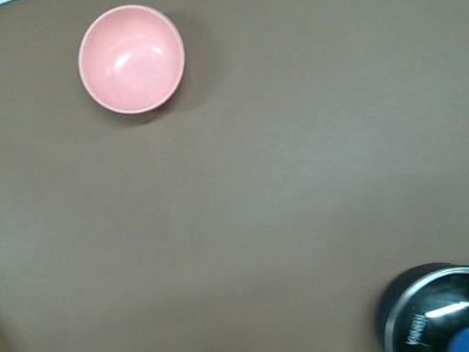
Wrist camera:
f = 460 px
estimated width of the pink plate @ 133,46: 14.1 centimeters
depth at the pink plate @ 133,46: 62.2 centimeters
